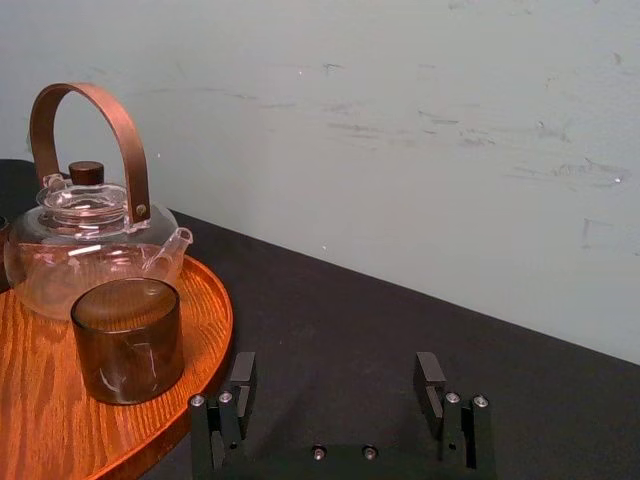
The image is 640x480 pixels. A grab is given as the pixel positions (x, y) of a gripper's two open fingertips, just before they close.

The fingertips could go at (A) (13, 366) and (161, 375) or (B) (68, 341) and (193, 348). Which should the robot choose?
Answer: B

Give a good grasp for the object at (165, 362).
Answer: [[59, 356], [195, 330]]

